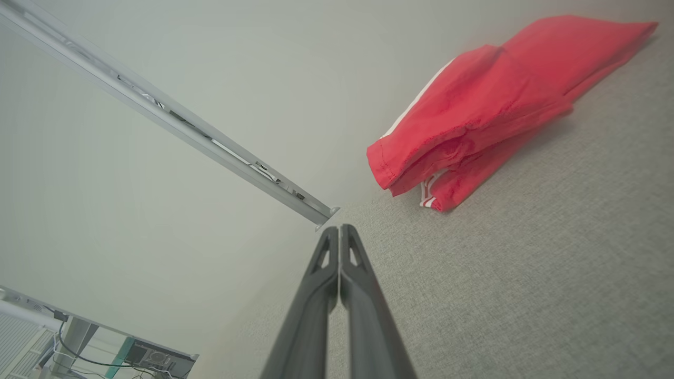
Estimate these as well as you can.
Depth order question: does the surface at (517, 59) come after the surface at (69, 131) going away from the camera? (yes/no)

No.

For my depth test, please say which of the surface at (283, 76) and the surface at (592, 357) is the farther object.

The surface at (283, 76).

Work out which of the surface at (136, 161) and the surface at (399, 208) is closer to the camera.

The surface at (399, 208).

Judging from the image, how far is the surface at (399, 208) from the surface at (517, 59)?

~0.185m.

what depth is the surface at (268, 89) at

~0.620m.

